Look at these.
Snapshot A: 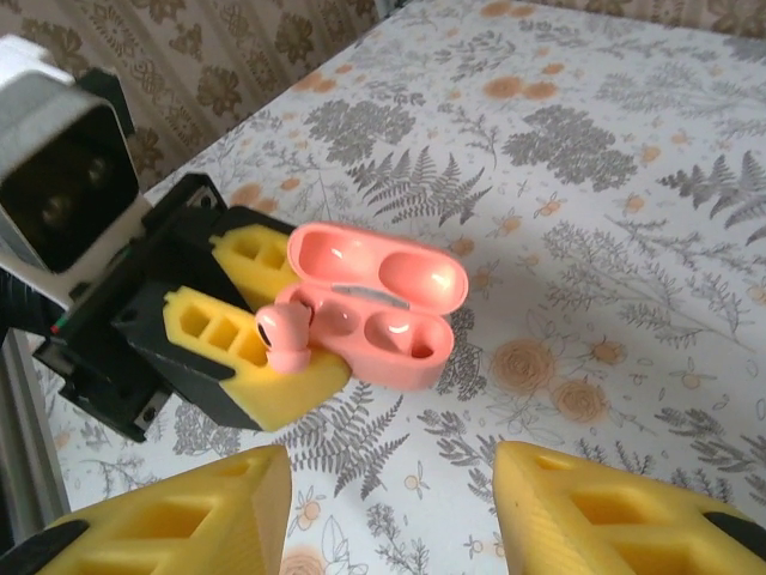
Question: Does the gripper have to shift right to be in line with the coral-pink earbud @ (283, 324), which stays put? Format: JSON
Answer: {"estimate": false}

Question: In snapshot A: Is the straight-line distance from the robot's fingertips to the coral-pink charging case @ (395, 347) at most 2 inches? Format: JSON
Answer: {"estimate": false}

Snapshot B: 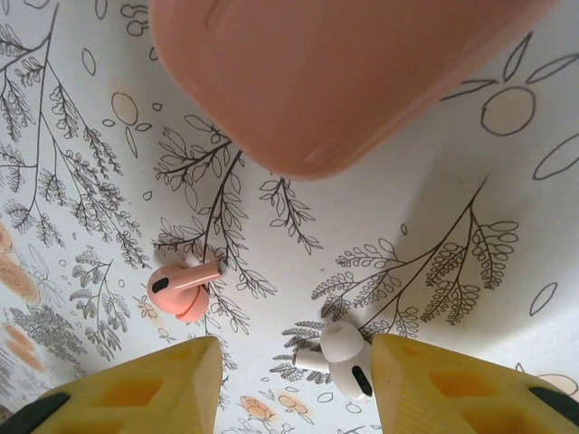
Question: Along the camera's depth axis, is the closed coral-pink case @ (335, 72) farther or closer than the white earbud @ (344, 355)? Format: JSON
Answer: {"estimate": "closer"}

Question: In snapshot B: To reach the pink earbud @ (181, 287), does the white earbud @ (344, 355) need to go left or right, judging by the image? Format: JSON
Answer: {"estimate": "left"}

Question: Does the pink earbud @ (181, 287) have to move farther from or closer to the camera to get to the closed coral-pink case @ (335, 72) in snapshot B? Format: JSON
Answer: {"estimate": "closer"}

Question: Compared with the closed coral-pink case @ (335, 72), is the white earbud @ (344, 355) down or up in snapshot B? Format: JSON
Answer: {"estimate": "down"}

